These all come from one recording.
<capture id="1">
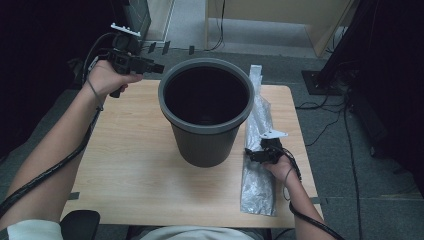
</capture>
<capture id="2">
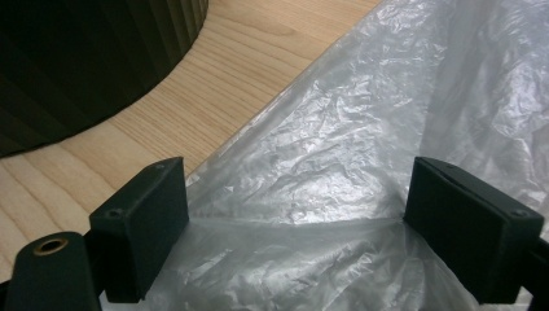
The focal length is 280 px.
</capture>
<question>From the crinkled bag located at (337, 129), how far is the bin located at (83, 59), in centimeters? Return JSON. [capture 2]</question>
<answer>{"answer_cm": 9.6}</answer>
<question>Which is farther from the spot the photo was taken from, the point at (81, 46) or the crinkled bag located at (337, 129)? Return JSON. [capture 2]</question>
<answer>{"answer": "crinkled bag located at (337, 129)"}</answer>
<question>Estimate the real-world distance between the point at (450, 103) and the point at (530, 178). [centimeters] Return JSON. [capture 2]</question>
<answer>{"answer_cm": 4.0}</answer>
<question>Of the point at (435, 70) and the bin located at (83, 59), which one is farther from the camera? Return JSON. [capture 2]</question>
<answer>{"answer": "point at (435, 70)"}</answer>
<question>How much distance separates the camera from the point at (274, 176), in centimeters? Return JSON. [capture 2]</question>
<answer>{"answer_cm": 10.7}</answer>
